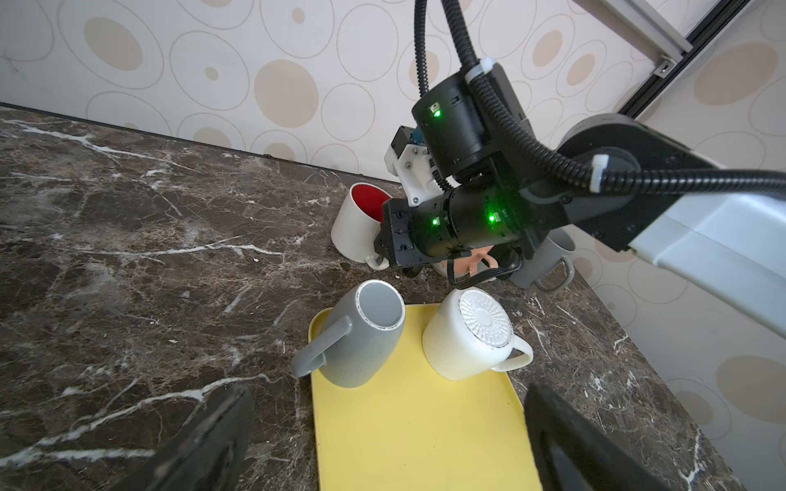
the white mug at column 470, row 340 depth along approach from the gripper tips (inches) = 6
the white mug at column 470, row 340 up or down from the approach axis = down
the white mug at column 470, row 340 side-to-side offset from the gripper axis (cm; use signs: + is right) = 9
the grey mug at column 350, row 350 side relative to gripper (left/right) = left
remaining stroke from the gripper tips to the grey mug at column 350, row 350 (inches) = 5
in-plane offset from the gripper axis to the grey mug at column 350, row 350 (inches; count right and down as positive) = (-1, 4)
